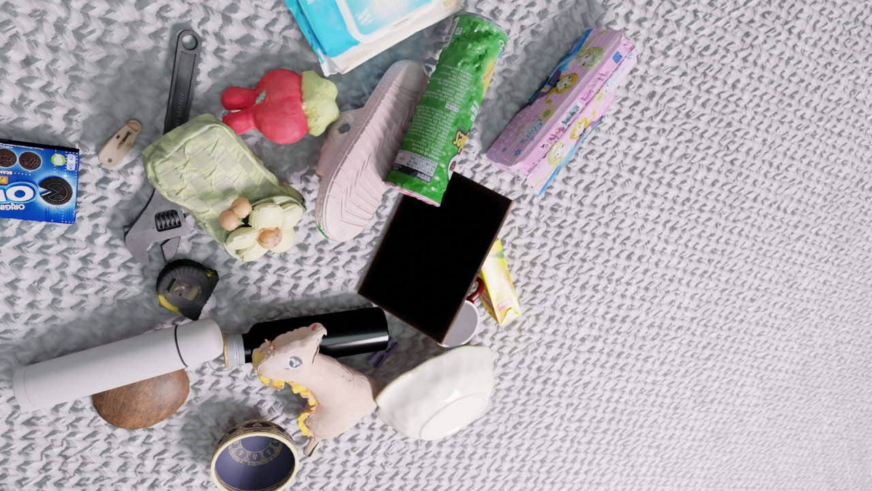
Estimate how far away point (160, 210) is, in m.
0.70
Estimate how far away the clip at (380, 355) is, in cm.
91.0
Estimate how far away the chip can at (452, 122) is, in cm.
74.5
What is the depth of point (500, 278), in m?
0.89
